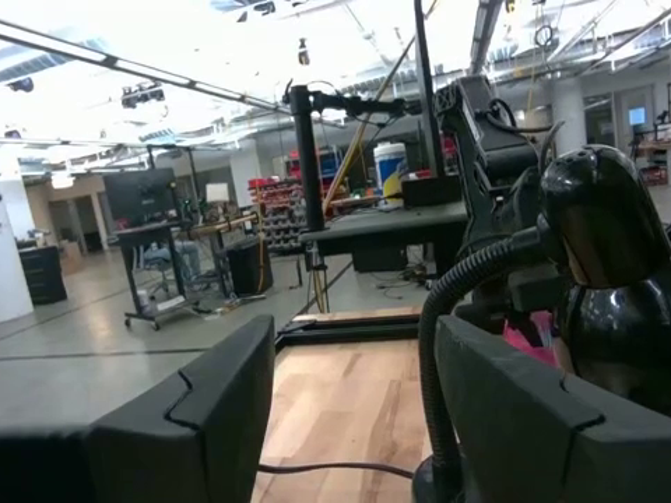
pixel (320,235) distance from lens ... 4 ft
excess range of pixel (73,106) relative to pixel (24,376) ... 6 ft
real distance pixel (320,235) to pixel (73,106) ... 15 ft
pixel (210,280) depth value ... 13 ft
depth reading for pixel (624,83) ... 16 ft
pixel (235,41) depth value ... 15 ft
